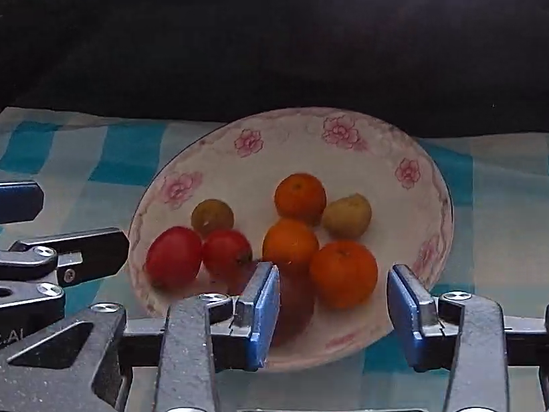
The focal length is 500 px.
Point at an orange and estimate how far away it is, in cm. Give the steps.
Pixel: (342, 267)
Opposite edges: (333, 241), (356, 305)
Span in pixels = √((356 - 333)² + (305 - 241)²) = 68 px
True span ≈ 3.3 cm
Depth = focal length × true span / span in pixels = 500 × 3.3 / 68 = 24.3 cm
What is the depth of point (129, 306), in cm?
26.6
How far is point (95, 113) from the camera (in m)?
0.393
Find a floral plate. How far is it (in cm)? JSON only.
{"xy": [238, 164], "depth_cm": 32.4}
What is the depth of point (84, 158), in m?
0.358
